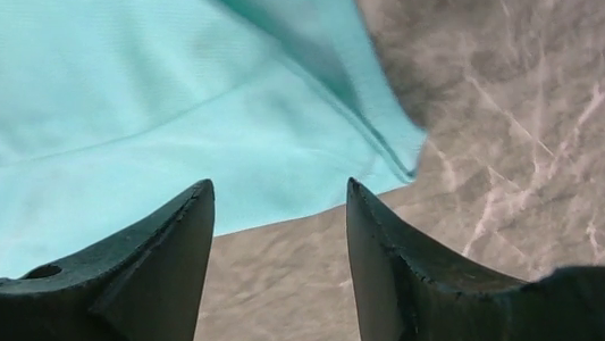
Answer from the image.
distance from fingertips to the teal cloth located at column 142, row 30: 92 millimeters.
